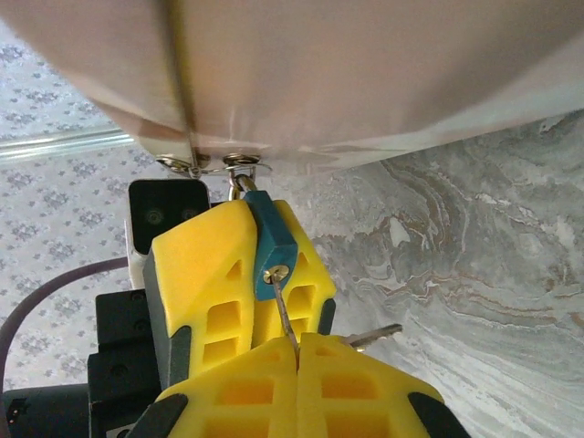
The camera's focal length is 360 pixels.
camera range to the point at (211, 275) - 3.9 in
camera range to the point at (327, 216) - 13.2 in
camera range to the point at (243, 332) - 4.4 in
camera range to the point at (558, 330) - 4.7 in
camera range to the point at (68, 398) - 6.8 in
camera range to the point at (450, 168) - 6.1 in
